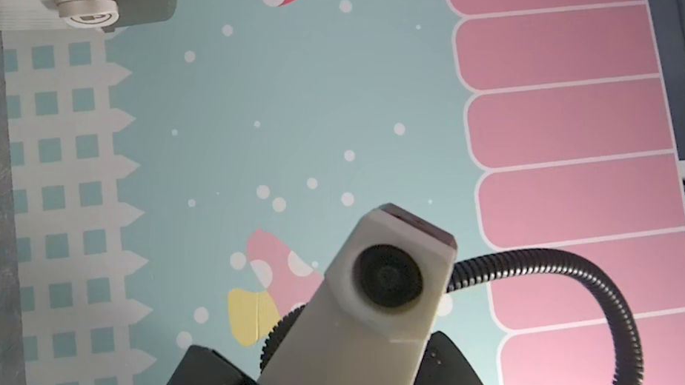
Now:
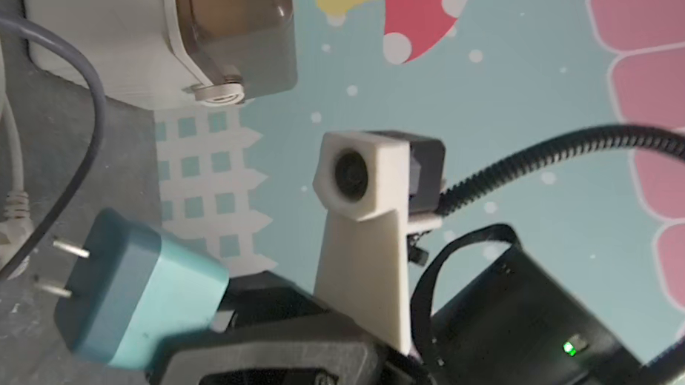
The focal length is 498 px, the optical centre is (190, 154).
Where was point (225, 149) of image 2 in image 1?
[89, 85]
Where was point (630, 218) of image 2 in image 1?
[459, 168]
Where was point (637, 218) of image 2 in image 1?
[464, 168]
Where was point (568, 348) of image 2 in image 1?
moved
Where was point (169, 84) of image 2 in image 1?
out of view
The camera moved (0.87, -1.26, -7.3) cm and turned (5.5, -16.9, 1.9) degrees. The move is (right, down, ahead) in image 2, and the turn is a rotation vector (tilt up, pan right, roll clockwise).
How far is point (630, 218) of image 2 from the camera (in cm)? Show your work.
Same point in image 1: (459, 168)
Lens distortion: small
With the camera's turn undone = (459, 168) rotated by (-5.5, 16.9, -1.9) degrees = (698, 212)
Disparity in x = 698 - 630 = 68 px
Pixels from centre = 698 - 190 = 508 px
Depth = (focal length * move right - pixels from centre * move ahead) / disparity = (498 * 0.87 - 508 * (-7.3)) / 68 = (433.26 - (-3708.4)) / 68 = 4141.66 / 68 = 60.9 cm
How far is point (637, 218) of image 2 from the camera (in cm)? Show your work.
Same point in image 1: (464, 168)
Lens distortion: small
With the camera's turn undone = (464, 168) rotated by (-5.5, 16.9, -1.9) degrees = (705, 212)
Disparity in x = 705 - 637 = 68 px
Pixels from centre = 705 - 190 = 515 px
Depth = (focal length * move right - pixels from centre * move ahead) / disparity = (498 * 0.87 - 515 * (-7.3)) / 68 = (433.26 - (-3759.5)) / 68 = 4192.76 / 68 = 61.7 cm
